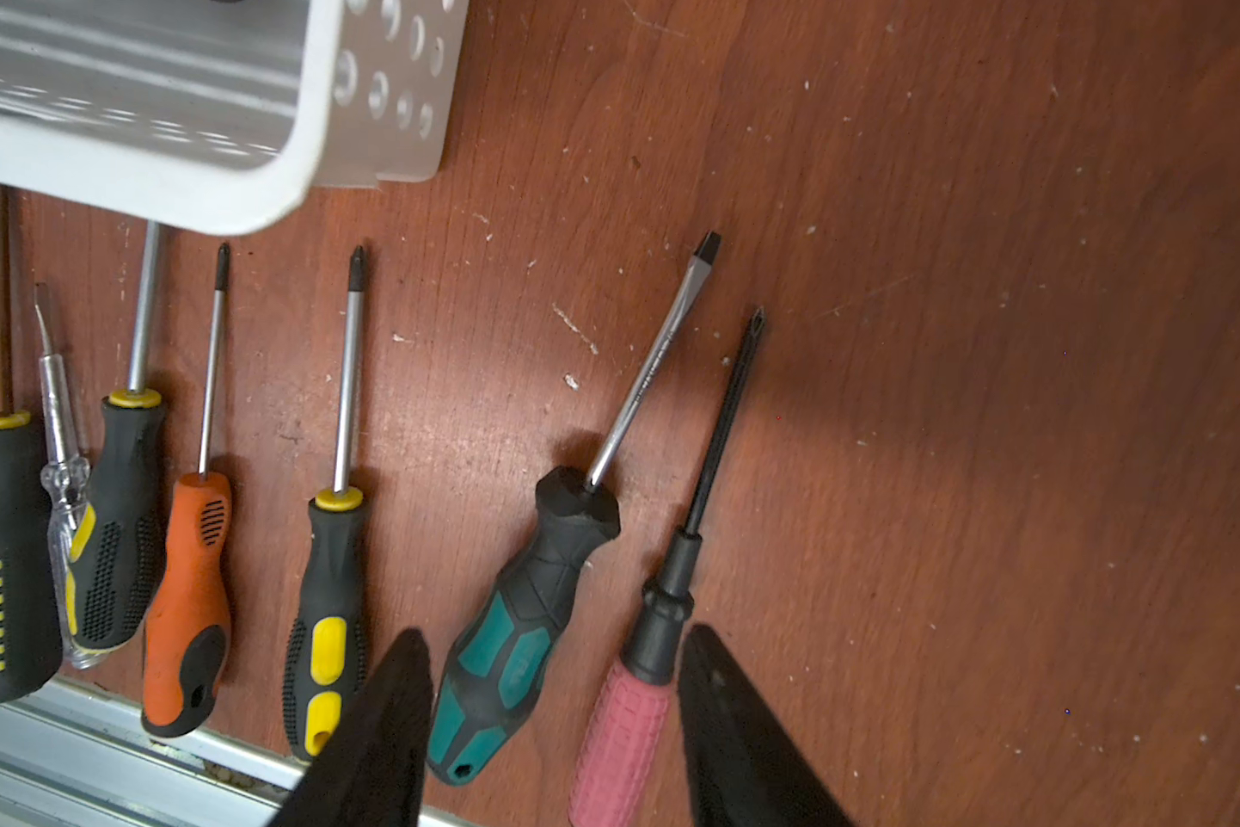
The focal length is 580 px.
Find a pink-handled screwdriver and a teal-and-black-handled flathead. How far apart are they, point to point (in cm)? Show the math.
Pink-handled screwdriver: at (625, 727), depth ≈ 17.4 cm
Teal-and-black-handled flathead: at (505, 645), depth ≈ 16.7 cm
Offset in the image plane ≈ 4.4 cm
Depth offset = 17.4 − 16.7 = 0.7 cm
Straight-line distance = √(offset in the image plane² + depth offset²) = √(4.4² + 0.7²) = 4.5 cm
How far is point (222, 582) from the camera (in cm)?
20.5
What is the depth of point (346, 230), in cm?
18.4
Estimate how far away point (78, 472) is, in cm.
20.9
